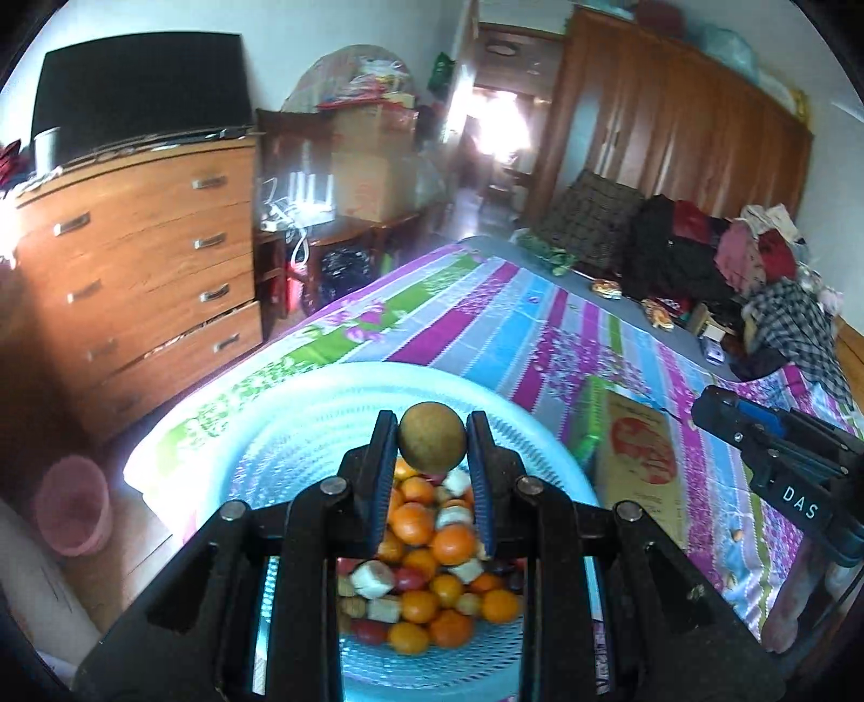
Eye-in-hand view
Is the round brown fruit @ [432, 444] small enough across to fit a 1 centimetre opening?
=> no
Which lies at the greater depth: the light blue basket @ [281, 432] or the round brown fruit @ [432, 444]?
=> the light blue basket
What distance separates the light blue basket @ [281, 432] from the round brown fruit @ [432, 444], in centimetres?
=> 22.6 centimetres
